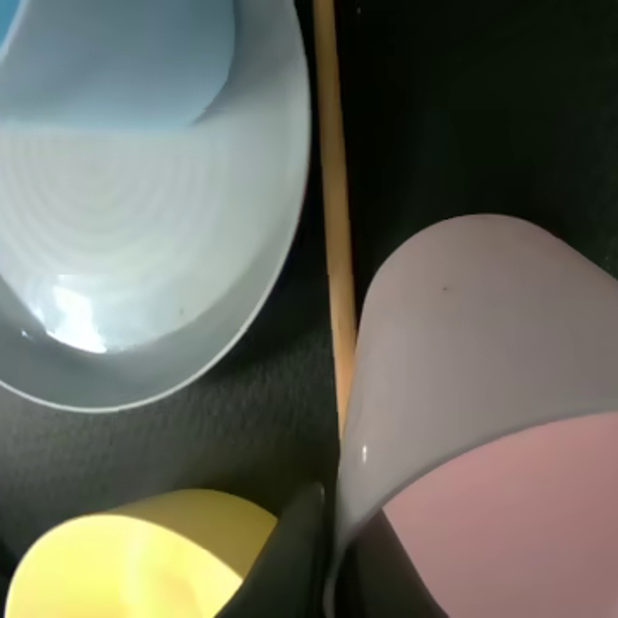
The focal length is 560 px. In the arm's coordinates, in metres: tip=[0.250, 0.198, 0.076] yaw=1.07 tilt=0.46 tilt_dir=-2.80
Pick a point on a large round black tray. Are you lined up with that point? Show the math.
Large round black tray: at (613, 121)
Going straight down, the gripper lands at: (428, 388)
Gap right in the picture ≈ 0.048 m
Gap up in the picture ≈ 0.077 m
Picture right, in the arm's axes = (cos(yaw), sin(yaw)) = (cos(1.07), sin(1.07)) = (0.480, 0.877)
Picture up, in the arm's axes = (-sin(yaw), cos(yaw)) = (-0.877, 0.480)
Move = gap right * picture right + gap up * picture up = 0.048 * (0.480, 0.877) + 0.077 * (-0.877, 0.480) = (-0.044, 0.079) m
Target = tip + move = (0.250, 0.198) + (-0.044, 0.079) = (0.206, 0.277) m
Distance to move = sqrt((-0.044)^2 + 0.079^2) = 0.090 m
Lined up (within 0.02 m)? 0.090 >= 0.02, so no
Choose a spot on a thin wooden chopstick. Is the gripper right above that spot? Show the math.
Thin wooden chopstick: at (332, 189)
Going straight down, the gripper lands at: (428, 388)
Gap right in the picture ≈ -0.030 m
Gap up in the picture ≈ 0.061 m
Picture right, in the arm's axes = (cos(yaw), sin(yaw)) = (cos(1.07), sin(1.07)) = (0.480, 0.877)
Picture up, in the arm's axes = (-sin(yaw), cos(yaw)) = (-0.877, 0.480)
Move = gap right * picture right + gap up * picture up = -0.030 * (0.480, 0.877) + 0.061 * (-0.877, 0.480) = (-0.068, 0.003) m
Target = tip + move = (0.250, 0.198) + (-0.068, 0.003) = (0.182, 0.201) m
Distance to move = sqrt((-0.068)^2 + 0.003^2) = 0.068 m
Lined up (within 0.02 m)? 0.068 >= 0.02, so no
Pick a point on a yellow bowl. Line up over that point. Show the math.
Yellow bowl: at (134, 558)
Going straight down, the gripper lands at: (428, 388)
Gap right in the picture ≈ -0.092 m
Gap up in the picture ≈ -0.061 m
Picture right, in the arm's axes = (cos(yaw), sin(yaw)) = (cos(1.07), sin(1.07)) = (0.480, 0.877)
Picture up, in the arm's axes = (-sin(yaw), cos(yaw)) = (-0.877, 0.480)
Move = gap right * picture right + gap up * picture up = -0.092 * (0.480, 0.877) + (-0.061) * (-0.877, 0.480) = (0.009, -0.110) m
Target = tip + move = (0.250, 0.198) + (0.009, -0.110) = (0.259, 0.088) m
Distance to move = sqrt(0.009^2 + (-0.110)^2) = 0.110 m
Lined up before moving (within 0.02 m)? 0.110 >= 0.02, so no
